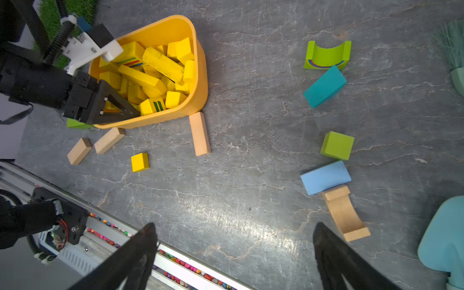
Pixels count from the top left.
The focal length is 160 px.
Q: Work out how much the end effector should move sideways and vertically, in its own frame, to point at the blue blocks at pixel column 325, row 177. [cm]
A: 13.2 cm to the right, 6.0 cm down.
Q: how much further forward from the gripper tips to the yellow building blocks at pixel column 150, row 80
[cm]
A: 25.0 cm.
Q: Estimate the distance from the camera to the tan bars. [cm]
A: 29.8 cm.
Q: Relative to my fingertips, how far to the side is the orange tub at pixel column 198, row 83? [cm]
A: 5.8 cm to the left.
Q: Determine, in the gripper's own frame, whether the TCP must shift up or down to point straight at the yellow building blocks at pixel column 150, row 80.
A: Up.
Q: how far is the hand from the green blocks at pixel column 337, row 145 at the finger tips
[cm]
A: 19.6 cm.
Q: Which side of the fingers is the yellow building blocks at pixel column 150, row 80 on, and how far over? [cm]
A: 15.4 cm to the left.
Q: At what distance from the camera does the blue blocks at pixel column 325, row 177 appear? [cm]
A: 23.4 cm.
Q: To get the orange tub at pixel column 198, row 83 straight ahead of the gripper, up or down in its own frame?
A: Up.
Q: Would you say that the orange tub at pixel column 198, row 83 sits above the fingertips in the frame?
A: Yes.
